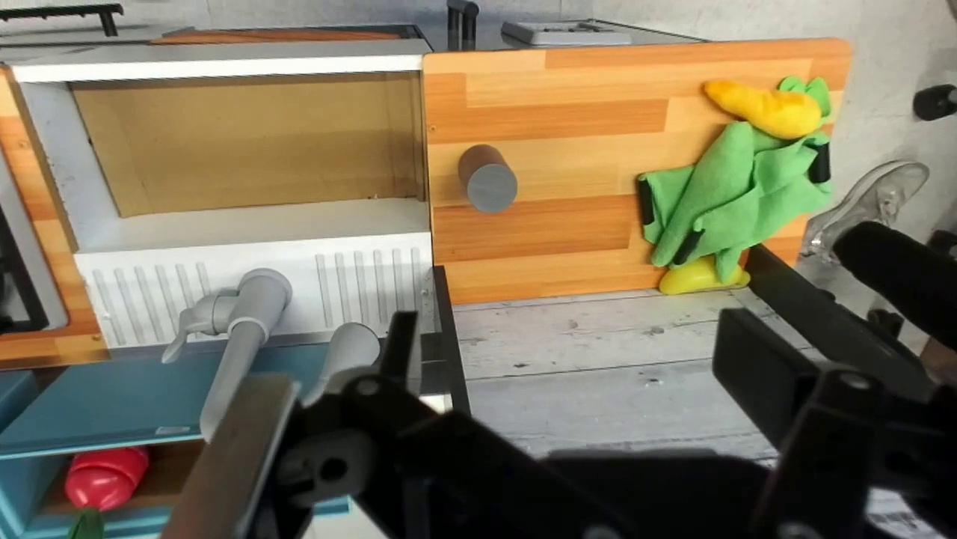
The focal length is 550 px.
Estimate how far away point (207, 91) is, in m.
0.528
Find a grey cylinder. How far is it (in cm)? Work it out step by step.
Location: (487, 177)
Endpoints: (466, 189), (509, 167)
Span in the image = √((509 - 466)² + (189 - 167)²) = 48 px
Real span ≈ 3.9 cm
Distance from the camera = focal length × real span / span in the image = 550 × 3.9 / 48 = 44.7 cm
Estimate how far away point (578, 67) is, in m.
0.475
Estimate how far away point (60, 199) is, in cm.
50.7
